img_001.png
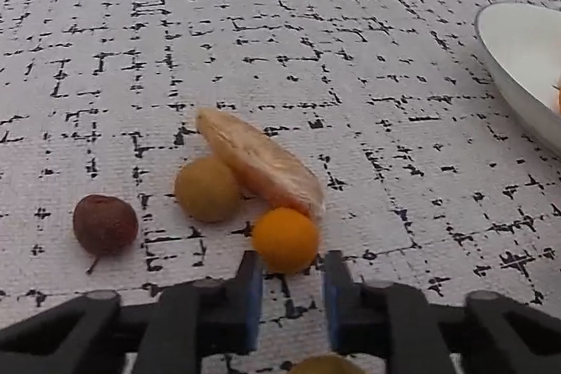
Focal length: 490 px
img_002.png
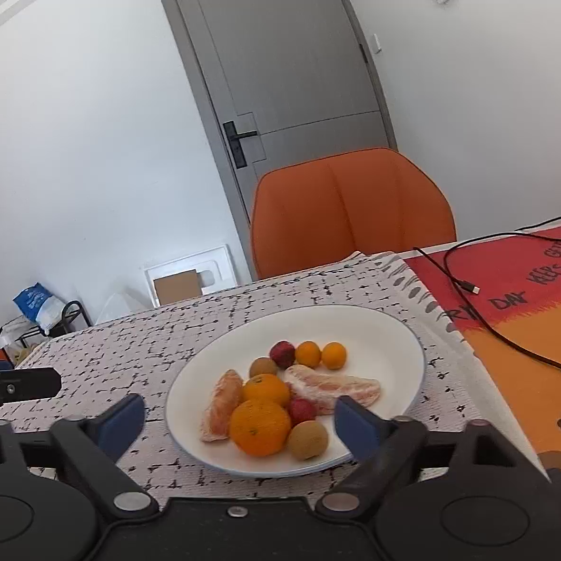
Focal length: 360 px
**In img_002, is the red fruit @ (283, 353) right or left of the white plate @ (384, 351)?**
Left.

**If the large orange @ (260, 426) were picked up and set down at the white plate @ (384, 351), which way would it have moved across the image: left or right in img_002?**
Right.

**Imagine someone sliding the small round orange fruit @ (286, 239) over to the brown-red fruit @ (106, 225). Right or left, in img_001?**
Left.

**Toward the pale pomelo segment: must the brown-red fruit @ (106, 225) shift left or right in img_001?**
Right.

